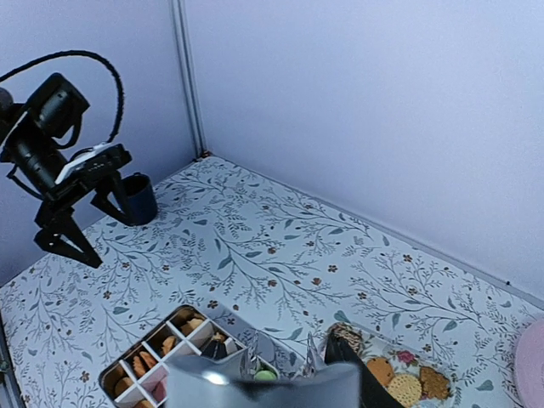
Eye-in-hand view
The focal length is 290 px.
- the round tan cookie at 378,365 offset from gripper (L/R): 144 millimetres right
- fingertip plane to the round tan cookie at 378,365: 146 millimetres
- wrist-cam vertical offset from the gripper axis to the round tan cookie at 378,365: 258 millimetres down
